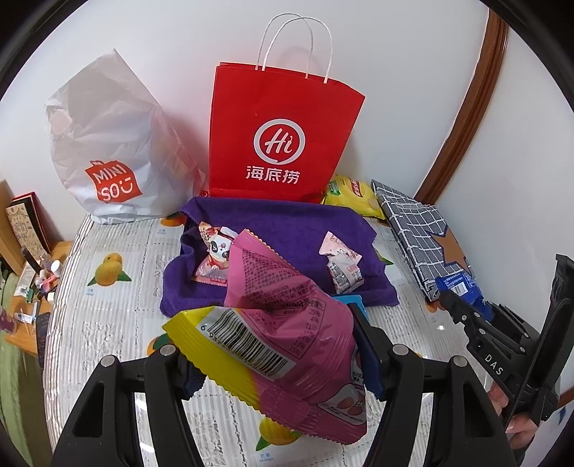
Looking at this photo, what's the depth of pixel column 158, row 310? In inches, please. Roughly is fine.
~11 inches
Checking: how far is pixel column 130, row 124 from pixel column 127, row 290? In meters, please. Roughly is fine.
~0.24 meters
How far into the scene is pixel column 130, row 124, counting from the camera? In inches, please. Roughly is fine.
~8 inches
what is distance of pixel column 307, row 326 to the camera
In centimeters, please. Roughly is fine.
~8 centimeters
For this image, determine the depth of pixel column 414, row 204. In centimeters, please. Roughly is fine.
~59 centimeters
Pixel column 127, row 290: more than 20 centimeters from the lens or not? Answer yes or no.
Yes
